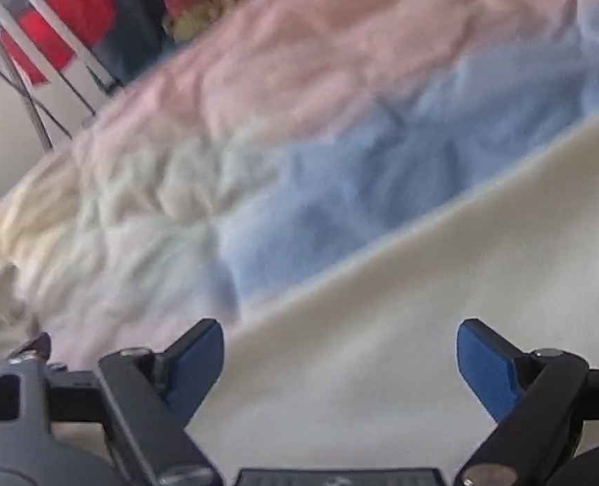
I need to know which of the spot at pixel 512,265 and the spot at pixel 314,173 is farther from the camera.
the spot at pixel 314,173
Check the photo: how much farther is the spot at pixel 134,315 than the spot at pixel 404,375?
about 14.1 cm
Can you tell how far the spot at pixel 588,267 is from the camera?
about 17.4 cm
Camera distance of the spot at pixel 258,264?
about 28.9 cm
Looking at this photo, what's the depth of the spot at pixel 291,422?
about 20.1 cm
